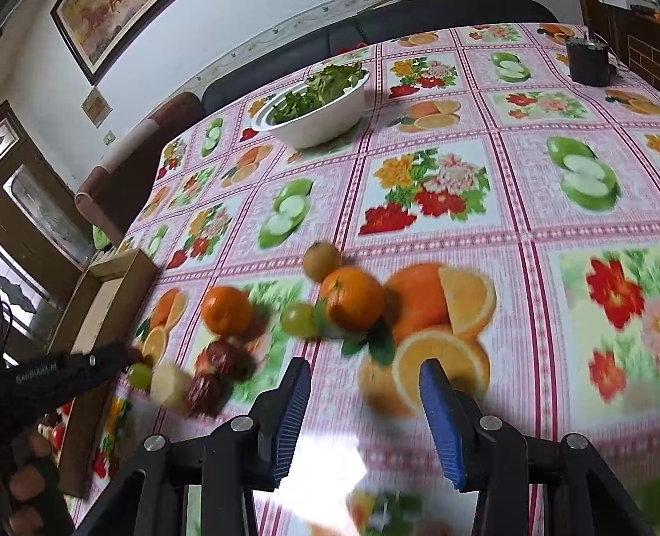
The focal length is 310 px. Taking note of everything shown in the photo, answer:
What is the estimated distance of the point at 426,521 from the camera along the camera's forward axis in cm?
8.8

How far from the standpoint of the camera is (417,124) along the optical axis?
27.7 cm

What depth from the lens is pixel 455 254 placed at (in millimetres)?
167

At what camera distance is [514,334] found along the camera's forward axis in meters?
0.123

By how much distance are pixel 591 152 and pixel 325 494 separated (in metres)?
0.290

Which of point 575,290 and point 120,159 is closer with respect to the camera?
point 575,290

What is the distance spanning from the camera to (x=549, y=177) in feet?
0.548

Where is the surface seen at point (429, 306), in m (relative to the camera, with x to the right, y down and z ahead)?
(0.053, 0.020, 0.154)

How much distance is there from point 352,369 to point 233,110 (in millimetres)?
524

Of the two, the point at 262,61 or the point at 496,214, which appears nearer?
the point at 496,214

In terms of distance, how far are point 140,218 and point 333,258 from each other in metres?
0.490

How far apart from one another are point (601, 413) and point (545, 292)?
2.71 inches

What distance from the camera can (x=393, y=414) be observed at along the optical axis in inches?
5.01

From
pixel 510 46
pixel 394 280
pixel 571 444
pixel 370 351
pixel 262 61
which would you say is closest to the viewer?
pixel 571 444

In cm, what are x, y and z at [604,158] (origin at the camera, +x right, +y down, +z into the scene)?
(20.4, -8.9, 15.0)

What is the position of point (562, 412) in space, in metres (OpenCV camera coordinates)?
(0.097, 0.061, 0.090)

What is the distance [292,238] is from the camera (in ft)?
0.804

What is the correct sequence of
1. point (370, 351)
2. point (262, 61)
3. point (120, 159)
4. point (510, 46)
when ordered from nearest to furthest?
point (370, 351)
point (510, 46)
point (120, 159)
point (262, 61)

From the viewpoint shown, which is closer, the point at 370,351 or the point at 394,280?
the point at 370,351

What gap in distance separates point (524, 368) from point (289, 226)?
8.14 inches

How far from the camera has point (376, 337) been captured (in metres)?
0.158

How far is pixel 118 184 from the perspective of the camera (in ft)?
3.865

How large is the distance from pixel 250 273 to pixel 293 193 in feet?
0.303
